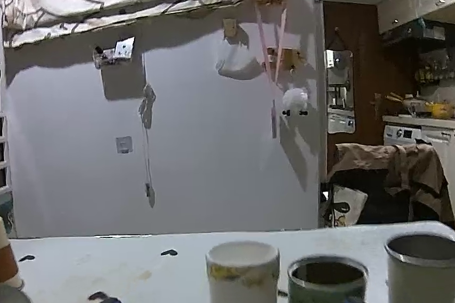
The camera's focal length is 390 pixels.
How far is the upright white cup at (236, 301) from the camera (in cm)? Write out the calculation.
Actual size ≈ 5.8 cm
Edges: (210, 301), (277, 301)
Size in the image = 277 − 210 = 67 px
Depth = focal length × actual size / size in the image = 390 × 5.8 / 67 = 33.8 cm
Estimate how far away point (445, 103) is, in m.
2.773
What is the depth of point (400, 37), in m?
2.741
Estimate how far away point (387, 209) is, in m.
1.272
